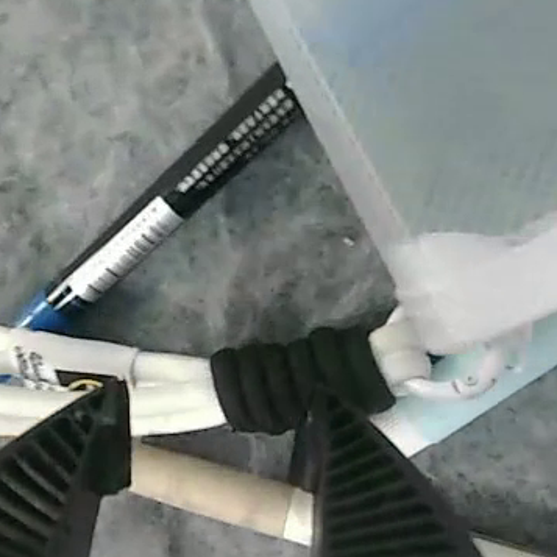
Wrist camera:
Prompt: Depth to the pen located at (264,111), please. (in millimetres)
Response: Around 145mm.

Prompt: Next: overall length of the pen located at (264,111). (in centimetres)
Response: Around 8.2cm.

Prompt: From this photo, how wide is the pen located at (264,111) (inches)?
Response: Around 0.4in.

